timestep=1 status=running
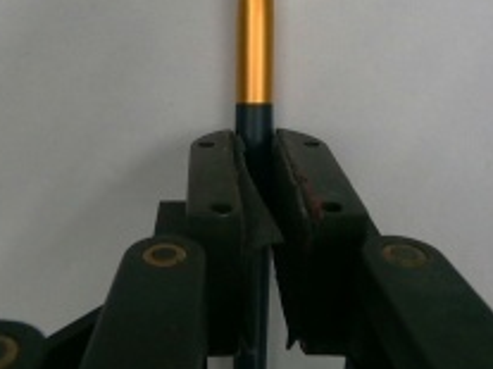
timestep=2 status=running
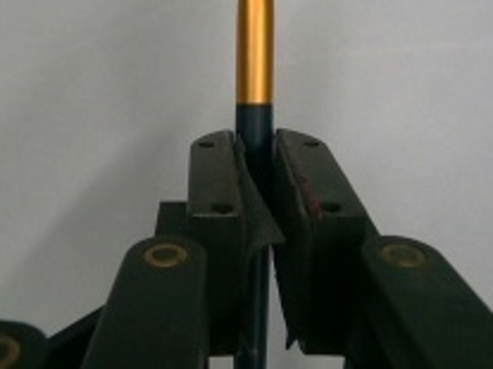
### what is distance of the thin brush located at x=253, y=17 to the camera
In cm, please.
9.5 cm, roughly.

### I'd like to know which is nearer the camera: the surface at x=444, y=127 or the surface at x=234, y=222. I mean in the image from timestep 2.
The surface at x=234, y=222 is closer.

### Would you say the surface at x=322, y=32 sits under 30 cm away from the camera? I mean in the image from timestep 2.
Yep.

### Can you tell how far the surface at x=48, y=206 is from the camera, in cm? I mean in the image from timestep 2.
Looks like 13.0 cm.

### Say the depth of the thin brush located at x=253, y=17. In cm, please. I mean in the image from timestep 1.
About 10.1 cm from the camera.

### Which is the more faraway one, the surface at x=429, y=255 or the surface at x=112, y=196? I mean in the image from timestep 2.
the surface at x=112, y=196

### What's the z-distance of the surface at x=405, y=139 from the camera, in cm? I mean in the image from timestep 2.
That's 14.1 cm.

